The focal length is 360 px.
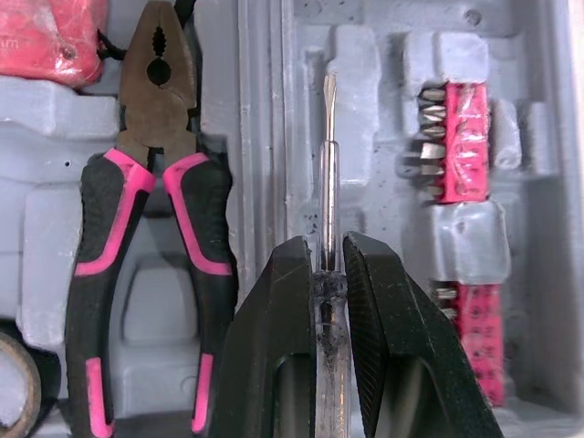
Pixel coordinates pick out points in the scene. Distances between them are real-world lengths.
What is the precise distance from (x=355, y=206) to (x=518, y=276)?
0.078 metres

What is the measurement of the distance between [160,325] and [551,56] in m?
0.188

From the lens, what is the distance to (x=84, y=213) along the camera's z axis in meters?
0.120

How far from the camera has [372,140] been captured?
14.2 centimetres

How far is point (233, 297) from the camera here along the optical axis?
124 millimetres

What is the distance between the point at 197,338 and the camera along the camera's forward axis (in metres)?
0.128

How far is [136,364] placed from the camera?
12.5cm

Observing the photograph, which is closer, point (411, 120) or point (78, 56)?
point (78, 56)

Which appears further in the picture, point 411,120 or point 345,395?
point 411,120

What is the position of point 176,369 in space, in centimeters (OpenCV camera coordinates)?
(-4.3, 5.3, 12.7)

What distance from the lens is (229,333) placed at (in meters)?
0.064

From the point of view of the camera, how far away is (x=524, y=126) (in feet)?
0.486

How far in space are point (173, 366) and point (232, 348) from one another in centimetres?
7.9

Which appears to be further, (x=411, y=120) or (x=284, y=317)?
(x=411, y=120)

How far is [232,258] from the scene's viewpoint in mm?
125

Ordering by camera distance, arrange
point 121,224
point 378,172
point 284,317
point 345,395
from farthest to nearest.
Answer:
point 378,172 → point 121,224 → point 345,395 → point 284,317

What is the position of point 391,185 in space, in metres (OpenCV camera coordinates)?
(0.038, -0.013, 0.142)

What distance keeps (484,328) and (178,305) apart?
114mm

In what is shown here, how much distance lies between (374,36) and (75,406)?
0.175 meters

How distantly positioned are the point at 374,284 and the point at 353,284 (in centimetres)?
1.3

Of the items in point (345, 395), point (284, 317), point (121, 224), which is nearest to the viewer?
point (284, 317)

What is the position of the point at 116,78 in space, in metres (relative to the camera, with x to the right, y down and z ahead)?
(-0.067, -0.052, 0.131)

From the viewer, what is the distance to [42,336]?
0.115 m
